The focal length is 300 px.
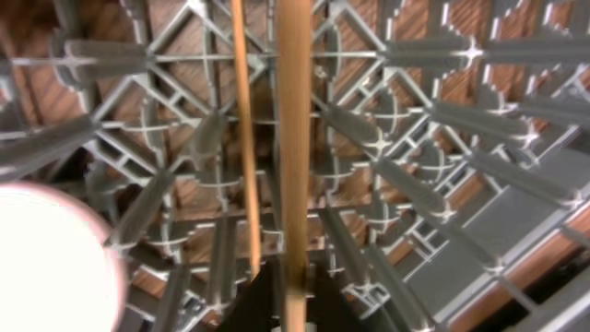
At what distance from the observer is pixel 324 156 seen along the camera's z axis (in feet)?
0.695

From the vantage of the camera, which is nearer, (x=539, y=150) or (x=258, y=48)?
(x=258, y=48)

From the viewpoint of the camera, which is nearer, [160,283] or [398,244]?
[160,283]

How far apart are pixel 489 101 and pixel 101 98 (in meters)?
0.257

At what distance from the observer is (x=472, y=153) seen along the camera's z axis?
22.6 cm

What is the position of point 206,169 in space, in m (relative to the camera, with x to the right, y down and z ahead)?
(-0.057, 0.003, 0.199)

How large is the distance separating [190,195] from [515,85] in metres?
0.253

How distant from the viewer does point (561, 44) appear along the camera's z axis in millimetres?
163

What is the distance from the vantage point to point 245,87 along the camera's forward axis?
0.177 m

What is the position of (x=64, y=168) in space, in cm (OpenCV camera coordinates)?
(-14.1, 0.2, 18.3)

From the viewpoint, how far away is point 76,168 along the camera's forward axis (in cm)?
18.7

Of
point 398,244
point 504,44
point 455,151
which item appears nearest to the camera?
point 504,44

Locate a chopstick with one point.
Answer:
(295,138)

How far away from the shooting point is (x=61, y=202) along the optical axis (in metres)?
0.138

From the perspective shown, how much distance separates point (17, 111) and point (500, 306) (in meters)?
0.438

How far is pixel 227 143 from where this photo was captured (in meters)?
0.203

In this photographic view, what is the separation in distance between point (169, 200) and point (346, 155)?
0.128 meters

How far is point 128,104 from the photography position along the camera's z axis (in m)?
0.183
